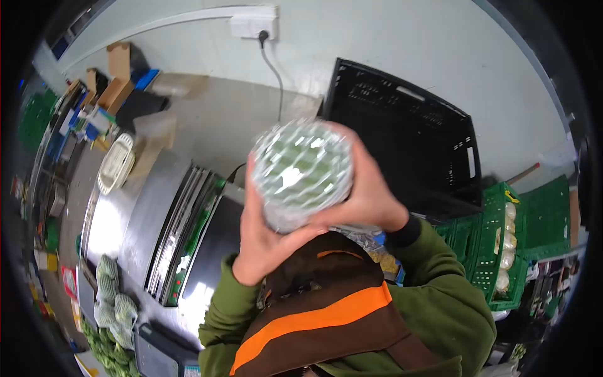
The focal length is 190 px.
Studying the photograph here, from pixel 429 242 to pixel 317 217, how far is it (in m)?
0.231

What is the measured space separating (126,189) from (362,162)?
3.262 feet

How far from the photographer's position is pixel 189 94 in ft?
2.653

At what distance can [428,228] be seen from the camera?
27.7 cm

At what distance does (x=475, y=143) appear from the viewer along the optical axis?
49.2 cm

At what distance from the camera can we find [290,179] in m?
0.179

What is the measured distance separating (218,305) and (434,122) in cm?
92.7

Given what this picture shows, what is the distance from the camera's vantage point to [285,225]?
0.228 meters

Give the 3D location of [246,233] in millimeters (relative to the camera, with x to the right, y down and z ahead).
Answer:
(-69, 66, 234)

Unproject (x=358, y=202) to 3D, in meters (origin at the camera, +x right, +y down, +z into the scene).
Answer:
(0.068, 0.023, 0.218)

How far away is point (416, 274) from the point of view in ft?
0.906

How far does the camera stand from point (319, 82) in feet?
2.540

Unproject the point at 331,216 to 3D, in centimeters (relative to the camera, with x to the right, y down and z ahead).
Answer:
(3.3, 3.7, 20.4)

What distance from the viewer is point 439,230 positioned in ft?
3.388

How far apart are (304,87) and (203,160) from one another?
0.581m

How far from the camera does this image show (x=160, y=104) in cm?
81.2

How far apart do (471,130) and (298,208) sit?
786mm

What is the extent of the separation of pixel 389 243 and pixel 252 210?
25.1 cm
